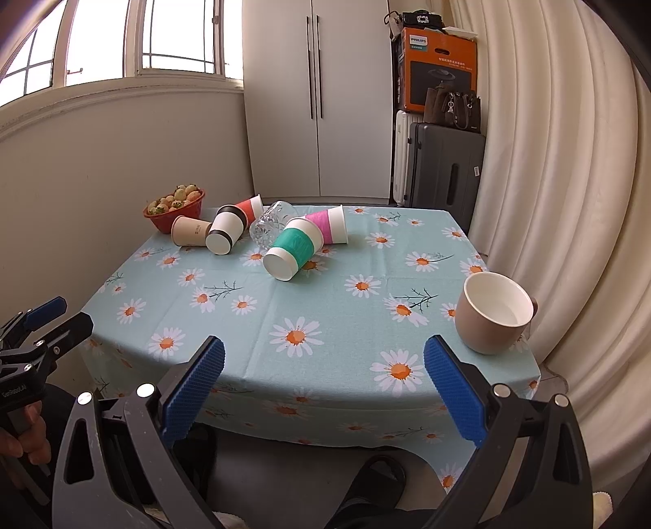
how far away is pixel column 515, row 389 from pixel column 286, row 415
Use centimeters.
Approximately 30.1 cm.
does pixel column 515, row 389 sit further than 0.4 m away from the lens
No.
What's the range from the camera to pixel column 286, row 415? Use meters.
Approximately 0.290 m.
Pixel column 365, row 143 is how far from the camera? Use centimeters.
Approximately 150.0 cm.
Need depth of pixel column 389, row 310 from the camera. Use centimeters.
Approximately 33.3 cm.
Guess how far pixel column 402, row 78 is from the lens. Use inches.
Approximately 42.4 in.
